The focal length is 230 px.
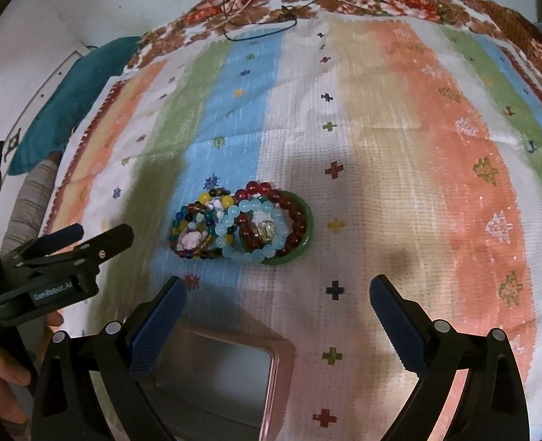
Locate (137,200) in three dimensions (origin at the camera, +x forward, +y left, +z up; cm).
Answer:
(29.3, 19.2, 2.8)

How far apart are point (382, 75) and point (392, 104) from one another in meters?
0.074

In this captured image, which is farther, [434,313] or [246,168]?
[246,168]

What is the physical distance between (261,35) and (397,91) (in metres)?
0.358

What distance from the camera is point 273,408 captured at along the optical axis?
112 mm

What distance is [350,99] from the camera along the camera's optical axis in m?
0.254

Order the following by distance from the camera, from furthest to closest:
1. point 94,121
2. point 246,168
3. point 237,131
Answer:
point 94,121 → point 237,131 → point 246,168

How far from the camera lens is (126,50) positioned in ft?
1.896

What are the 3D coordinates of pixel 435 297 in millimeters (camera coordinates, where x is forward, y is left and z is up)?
(151, -138, -67)

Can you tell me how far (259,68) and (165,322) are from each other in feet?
1.313

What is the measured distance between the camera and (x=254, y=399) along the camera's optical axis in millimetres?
158

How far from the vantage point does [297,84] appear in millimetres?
289

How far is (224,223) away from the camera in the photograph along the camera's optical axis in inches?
8.40

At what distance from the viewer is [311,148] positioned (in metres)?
0.241

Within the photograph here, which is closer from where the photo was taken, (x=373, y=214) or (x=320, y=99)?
(x=373, y=214)

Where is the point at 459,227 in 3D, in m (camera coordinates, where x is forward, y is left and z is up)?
(0.167, -0.180, -0.007)

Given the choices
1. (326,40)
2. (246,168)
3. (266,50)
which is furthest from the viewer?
(266,50)

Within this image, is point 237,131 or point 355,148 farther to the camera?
point 237,131

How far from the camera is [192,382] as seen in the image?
175 mm

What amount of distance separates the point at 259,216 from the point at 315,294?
0.296 ft

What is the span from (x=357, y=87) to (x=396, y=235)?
8.33 inches

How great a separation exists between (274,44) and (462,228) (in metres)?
0.452

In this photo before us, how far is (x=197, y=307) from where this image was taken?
0.691 feet
